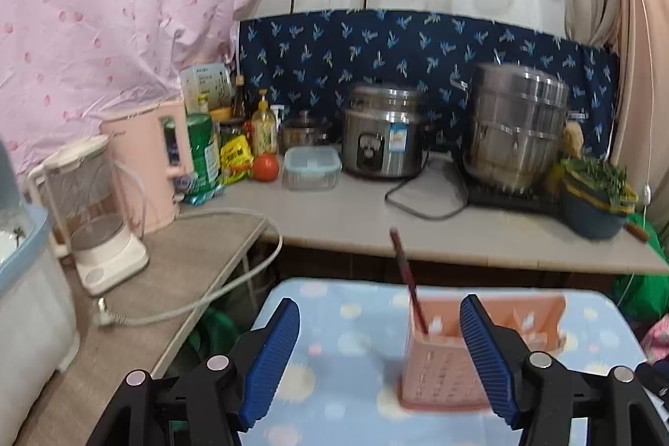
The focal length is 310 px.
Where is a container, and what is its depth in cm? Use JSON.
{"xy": [309, 167], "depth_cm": 74.8}
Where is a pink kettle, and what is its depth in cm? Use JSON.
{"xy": [138, 142], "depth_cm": 42.1}
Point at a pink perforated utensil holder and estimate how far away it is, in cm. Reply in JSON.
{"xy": [439, 378], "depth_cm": 29.1}
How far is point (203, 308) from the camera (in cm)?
37.2
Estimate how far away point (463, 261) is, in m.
0.58
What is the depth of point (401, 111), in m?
0.77
